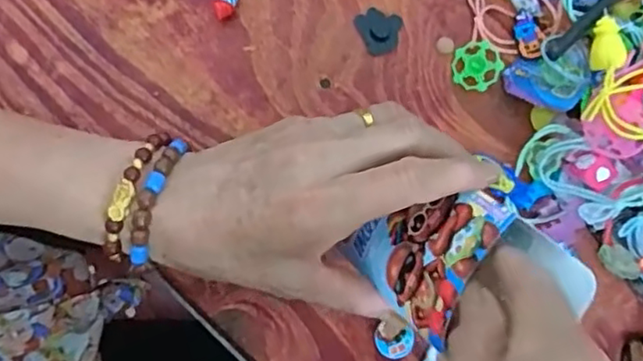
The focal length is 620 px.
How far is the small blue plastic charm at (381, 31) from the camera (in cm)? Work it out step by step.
Opposite edges: (353, 23), (403, 23)
Real span ≈ 3.0 cm
Span in the image = 403 − 353 = 50 px
Distance from the camera = focal length × real span / span in the image = 620 × 3.0 / 50 = 37.2 cm
